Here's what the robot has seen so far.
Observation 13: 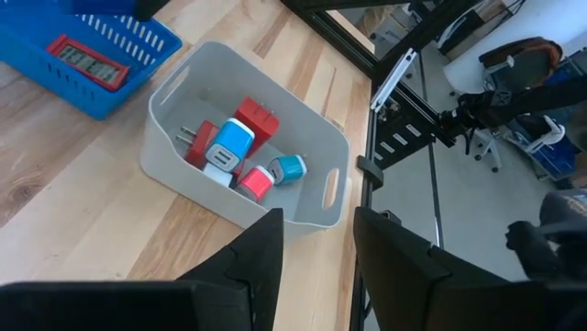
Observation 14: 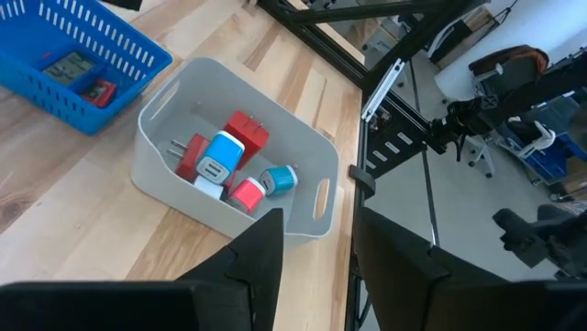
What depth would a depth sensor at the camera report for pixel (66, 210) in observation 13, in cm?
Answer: Close to 23.0 cm.
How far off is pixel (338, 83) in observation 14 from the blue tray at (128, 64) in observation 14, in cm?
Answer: Roughly 43.7 cm.
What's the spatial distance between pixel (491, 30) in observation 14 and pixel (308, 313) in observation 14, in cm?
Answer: That's roughly 550.5 cm.
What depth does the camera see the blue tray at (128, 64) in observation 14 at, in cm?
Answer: About 32.5 cm.
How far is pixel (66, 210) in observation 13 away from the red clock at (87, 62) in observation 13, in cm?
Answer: About 14.7 cm apart.
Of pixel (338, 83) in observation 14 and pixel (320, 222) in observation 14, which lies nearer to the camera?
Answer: Closer: pixel (320, 222) in observation 14
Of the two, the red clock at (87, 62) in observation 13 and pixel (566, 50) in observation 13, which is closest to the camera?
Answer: The red clock at (87, 62) in observation 13 is closest.
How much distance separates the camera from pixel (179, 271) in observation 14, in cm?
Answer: 26.7 cm from the camera.
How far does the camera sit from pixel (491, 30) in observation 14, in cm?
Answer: Its depth is about 442.0 cm.
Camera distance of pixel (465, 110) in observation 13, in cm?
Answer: 71.9 cm.
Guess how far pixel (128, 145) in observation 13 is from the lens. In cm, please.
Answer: Approximately 28.4 cm.
